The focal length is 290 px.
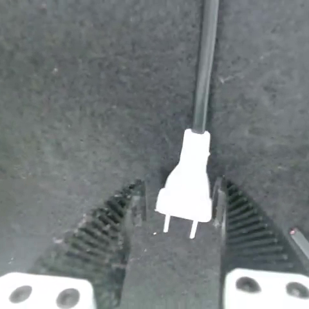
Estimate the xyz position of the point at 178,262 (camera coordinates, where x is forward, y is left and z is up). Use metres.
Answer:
(0.159, -0.013, -0.059)

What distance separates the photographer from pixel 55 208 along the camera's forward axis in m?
0.148

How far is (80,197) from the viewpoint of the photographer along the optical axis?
14.1 centimetres

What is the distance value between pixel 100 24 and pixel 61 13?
0.48 inches

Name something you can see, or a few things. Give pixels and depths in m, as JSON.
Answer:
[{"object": "white two-prong plug", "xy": [186, 192], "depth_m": 0.115}]

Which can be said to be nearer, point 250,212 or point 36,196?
point 250,212

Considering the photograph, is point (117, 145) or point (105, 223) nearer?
point (105, 223)

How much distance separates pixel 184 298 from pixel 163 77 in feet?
0.454

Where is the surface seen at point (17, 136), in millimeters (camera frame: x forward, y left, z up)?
(126, 56, 8)

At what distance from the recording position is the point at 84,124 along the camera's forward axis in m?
0.118

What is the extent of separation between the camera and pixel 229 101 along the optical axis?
0.103 m

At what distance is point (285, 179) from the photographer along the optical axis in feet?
0.388

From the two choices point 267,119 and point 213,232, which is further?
point 213,232

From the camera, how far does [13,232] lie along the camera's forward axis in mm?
164

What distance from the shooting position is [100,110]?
0.113m

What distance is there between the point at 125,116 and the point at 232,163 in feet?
0.154

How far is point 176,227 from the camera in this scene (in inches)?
5.66

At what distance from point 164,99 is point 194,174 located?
0.031 m
